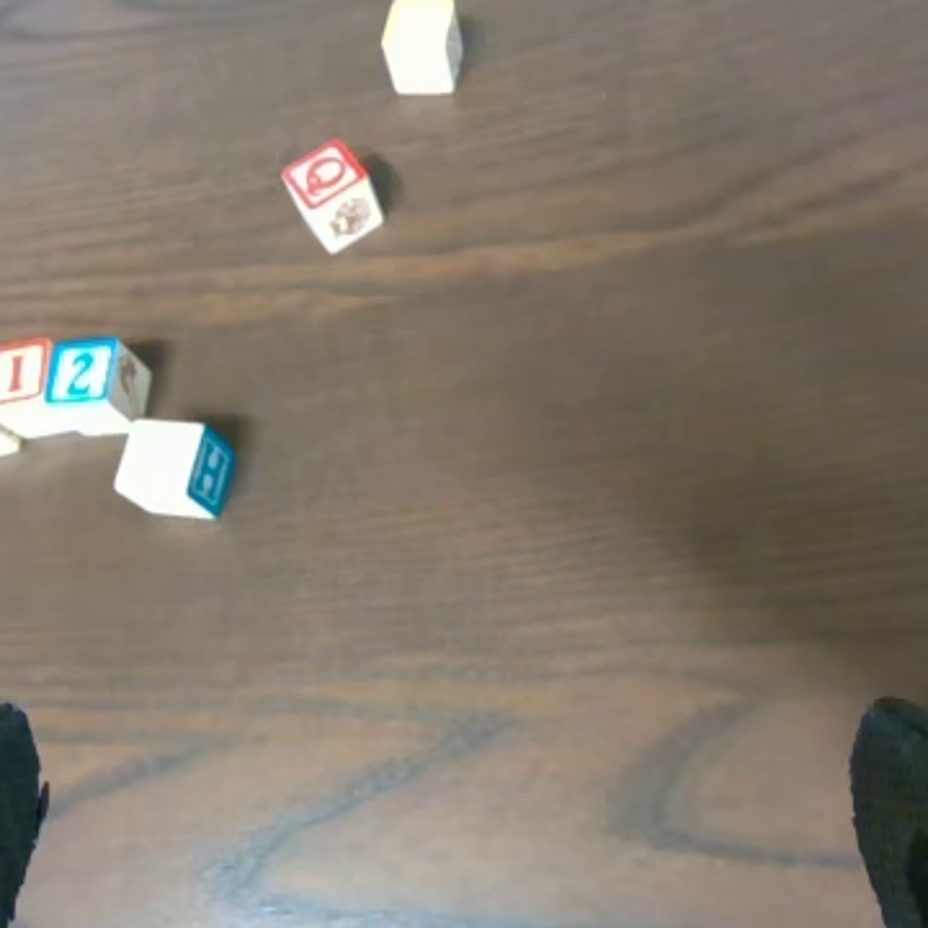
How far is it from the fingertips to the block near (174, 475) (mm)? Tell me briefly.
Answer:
roughly 243 millimetres
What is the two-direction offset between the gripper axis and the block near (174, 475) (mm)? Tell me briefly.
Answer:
You'd move 99 millimetres left and 65 millimetres down.
